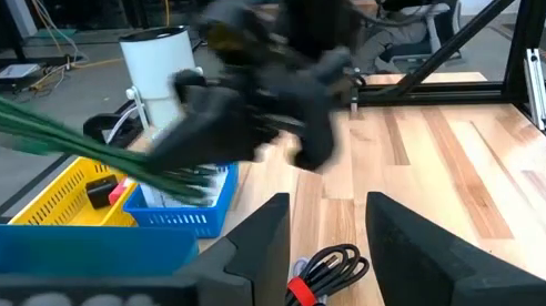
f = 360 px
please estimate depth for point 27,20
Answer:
486.4 cm
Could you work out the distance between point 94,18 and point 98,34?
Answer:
22.0 cm
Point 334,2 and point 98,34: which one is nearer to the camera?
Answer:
point 334,2
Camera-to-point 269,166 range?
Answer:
58.4 cm
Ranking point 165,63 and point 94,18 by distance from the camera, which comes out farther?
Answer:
point 94,18
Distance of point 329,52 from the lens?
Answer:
30.5 cm
